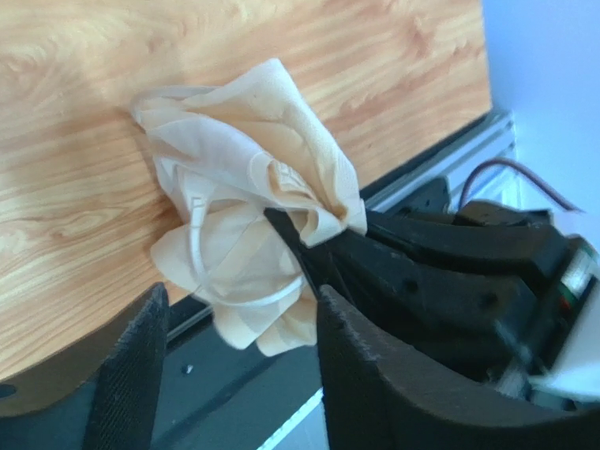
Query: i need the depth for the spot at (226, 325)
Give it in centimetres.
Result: ~28.5 cm.
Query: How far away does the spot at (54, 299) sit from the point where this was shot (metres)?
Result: ~0.273 m.
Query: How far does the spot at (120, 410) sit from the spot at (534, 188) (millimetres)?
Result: ~777 mm.
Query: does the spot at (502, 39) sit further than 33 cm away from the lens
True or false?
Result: True.
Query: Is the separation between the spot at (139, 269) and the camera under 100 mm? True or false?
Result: False.
